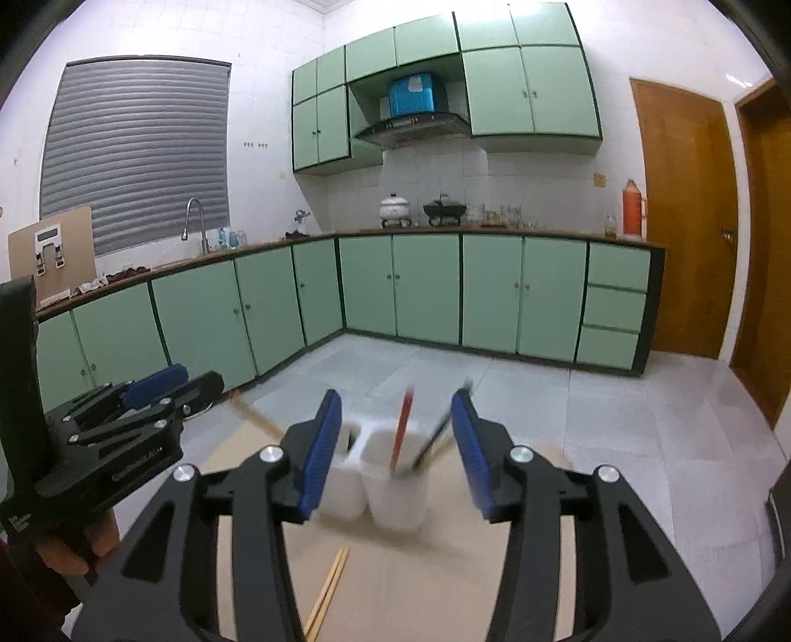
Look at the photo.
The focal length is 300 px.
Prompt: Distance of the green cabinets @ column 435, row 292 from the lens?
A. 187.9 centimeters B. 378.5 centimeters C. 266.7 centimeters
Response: A

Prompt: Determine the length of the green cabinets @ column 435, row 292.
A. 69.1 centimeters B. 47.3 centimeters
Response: A

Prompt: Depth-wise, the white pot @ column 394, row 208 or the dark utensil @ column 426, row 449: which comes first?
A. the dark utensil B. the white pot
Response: A

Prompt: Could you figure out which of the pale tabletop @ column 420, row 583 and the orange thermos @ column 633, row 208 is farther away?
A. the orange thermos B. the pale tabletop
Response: A

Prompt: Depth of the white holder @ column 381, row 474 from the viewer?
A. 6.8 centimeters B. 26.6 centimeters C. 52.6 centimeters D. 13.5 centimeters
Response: B

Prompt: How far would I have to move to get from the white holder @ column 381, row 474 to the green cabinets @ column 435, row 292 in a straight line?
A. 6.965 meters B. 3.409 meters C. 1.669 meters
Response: C

